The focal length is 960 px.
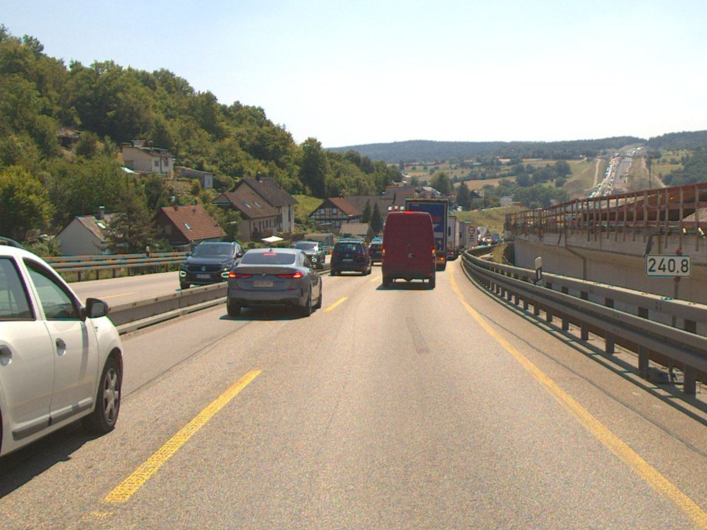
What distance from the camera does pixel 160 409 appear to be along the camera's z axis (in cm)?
918

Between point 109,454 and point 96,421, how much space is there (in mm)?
488

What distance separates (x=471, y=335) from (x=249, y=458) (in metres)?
10.0

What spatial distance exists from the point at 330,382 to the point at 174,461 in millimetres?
4154

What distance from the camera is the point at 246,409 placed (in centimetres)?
910

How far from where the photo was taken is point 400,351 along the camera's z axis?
46.2ft

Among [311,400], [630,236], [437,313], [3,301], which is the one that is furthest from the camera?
[630,236]

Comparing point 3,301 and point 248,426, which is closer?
point 3,301

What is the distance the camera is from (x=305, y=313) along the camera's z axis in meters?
20.4

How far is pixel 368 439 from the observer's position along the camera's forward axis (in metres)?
7.73

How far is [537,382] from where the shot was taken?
11083mm

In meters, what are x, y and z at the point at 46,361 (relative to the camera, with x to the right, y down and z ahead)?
(-2.02, 0.61, 6.48)

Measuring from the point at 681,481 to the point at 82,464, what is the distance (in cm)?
411

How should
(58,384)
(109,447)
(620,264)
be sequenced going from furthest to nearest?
(620,264)
(109,447)
(58,384)

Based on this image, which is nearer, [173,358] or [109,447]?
[109,447]

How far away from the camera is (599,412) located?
8.97 metres

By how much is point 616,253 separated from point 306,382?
3131cm

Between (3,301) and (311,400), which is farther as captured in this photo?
(311,400)

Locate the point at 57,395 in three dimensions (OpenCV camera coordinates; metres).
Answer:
(-2.02, 0.85, 6.73)

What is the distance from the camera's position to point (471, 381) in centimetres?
1099

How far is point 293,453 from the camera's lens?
721 cm

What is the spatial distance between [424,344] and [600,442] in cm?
768

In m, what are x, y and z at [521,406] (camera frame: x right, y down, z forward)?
(1.65, 1.32, 9.40)
